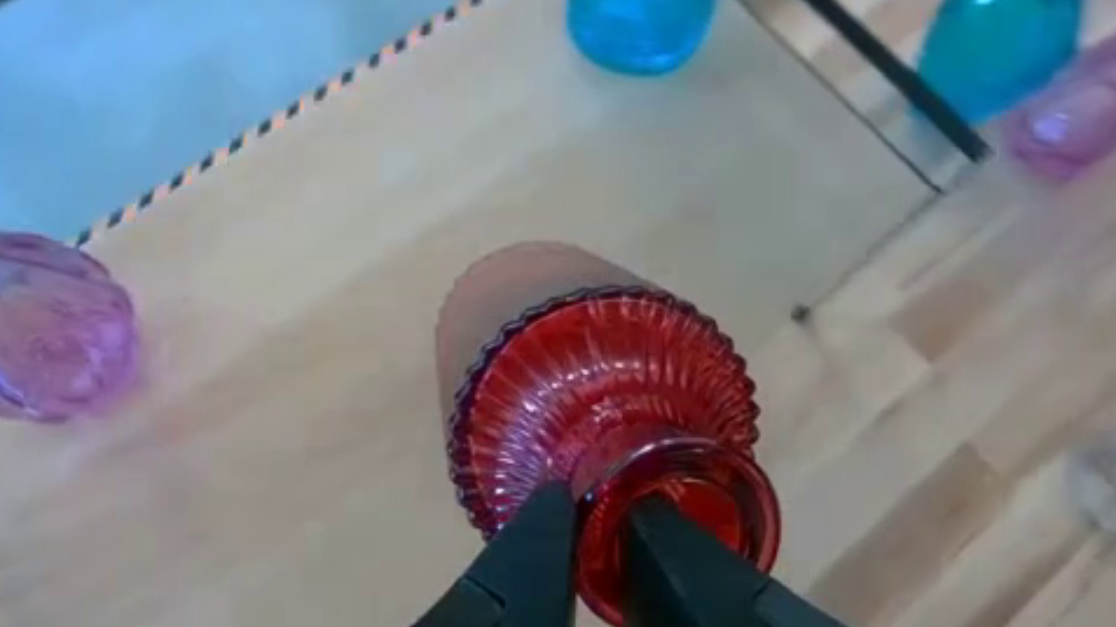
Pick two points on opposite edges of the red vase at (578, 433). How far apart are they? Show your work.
Real span ~ 5.1 cm
Endpoints: (451, 460), (751, 398)
Apparent span = sqrt((751 - 451)**2 + (460 - 398)**2) = 306 px
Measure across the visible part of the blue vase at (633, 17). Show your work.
Real span ~ 5.9 cm
Endpoints: (569, 17), (710, 17)
Apparent span = 710 - 569 = 141 px
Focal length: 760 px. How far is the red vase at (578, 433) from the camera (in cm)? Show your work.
Depth = focal length * real span / apparent span = 760 * 5.1 / 306 = 12.7 cm
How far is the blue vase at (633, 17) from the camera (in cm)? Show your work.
Depth = focal length * real span / apparent span = 760 * 5.9 / 141 = 31.8 cm
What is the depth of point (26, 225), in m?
1.35
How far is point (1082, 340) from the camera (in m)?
0.48
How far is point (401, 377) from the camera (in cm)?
29.0
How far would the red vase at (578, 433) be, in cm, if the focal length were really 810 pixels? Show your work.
Depth = focal length * real span / apparent span = 810 * 5.1 / 306 = 13.5 cm
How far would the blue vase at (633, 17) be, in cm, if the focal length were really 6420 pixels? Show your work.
Depth = focal length * real span / apparent span = 6420 * 5.9 / 141 = 268.6 cm
